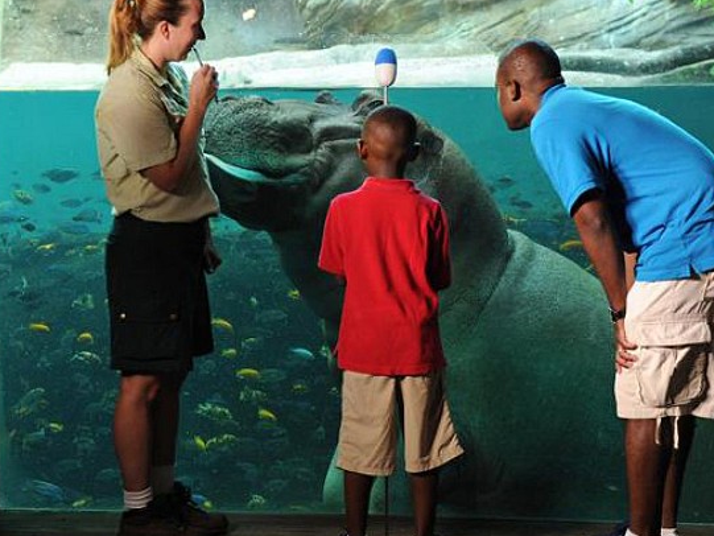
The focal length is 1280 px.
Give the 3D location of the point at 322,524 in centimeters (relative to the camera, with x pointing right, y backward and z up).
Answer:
(-12, -439, -88)

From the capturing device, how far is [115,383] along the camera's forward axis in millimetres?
4901

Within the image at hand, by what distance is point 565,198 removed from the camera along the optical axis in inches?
133

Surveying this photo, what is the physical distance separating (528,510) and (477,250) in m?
0.99

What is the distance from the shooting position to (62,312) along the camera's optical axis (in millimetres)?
4824

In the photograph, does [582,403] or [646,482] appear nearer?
[646,482]

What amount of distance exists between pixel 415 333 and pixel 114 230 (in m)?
0.98

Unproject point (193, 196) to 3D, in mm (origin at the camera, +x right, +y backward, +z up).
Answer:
(-498, -3883, 219)

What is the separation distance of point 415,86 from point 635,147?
1487 millimetres

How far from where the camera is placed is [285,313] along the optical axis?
4.92 metres

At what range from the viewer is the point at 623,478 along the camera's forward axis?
15.4 feet

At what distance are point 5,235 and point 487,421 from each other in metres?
1.95

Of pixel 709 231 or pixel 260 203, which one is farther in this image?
pixel 260 203

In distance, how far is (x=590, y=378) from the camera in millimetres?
4738

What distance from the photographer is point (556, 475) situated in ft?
15.4

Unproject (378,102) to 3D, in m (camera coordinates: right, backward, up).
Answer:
(0.08, -4.80, 0.62)

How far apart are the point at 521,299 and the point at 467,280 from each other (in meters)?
0.22

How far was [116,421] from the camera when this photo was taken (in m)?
3.93

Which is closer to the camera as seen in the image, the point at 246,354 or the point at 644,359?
the point at 644,359

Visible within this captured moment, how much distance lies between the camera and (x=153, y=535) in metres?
4.02

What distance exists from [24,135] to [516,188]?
1894mm
